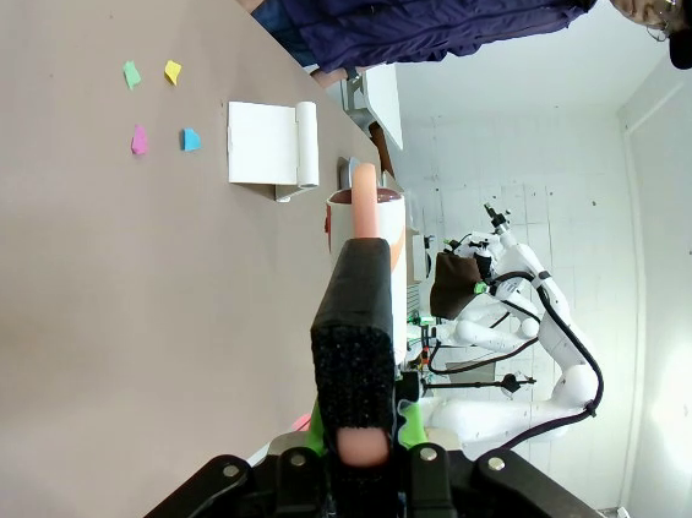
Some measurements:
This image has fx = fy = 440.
Query: Relative to the camera, is the surface at (7,151) farther off than the surface at (644,239)? Write 1 for yes and 0 for no.
Result: 0
Query: depth of the surface at (1,174)
Result: Approximately 0.223 metres.
Query: Is the surface at (288,126) nearer than 0.68 metres to the camera or not? Write 1 for yes and 0 for no.
Result: 1
Query: Out of the surface at (126,386) and the surface at (366,467), which one is the farther away?
Result: The farther one is the surface at (126,386).
Query: Give the depth of the surface at (675,372) relative to the camera.
Result: The depth is 2.716 metres.
Query: Now find how far the surface at (126,386) is from the surface at (7,151).
Result: My estimate is 0.208 metres.
Query: How much distance lies between the surface at (366,467) and the surface at (1,174), point to point?
Result: Approximately 0.279 metres.
